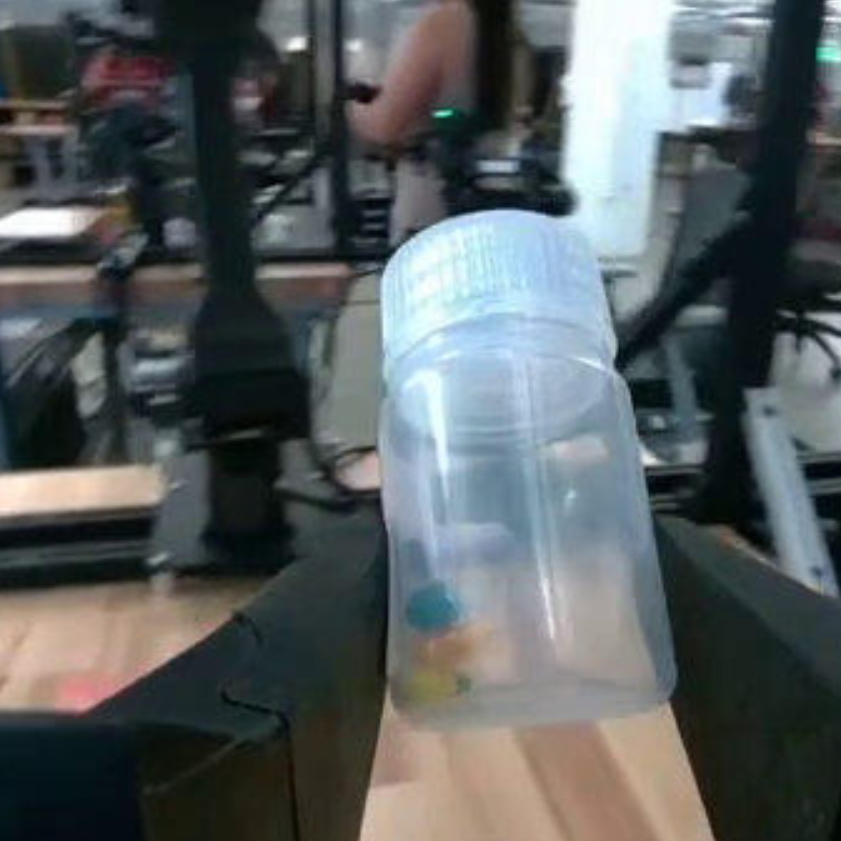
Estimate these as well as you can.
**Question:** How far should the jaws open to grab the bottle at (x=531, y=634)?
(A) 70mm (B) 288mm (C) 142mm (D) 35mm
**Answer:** D

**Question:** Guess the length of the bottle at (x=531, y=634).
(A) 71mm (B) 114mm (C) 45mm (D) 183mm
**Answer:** A

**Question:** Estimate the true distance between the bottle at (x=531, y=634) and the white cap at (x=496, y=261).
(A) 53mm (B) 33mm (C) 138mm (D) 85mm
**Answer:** A

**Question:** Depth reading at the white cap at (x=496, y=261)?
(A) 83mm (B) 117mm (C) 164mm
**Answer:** B

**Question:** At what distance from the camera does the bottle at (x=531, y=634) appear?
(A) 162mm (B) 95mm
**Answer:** B

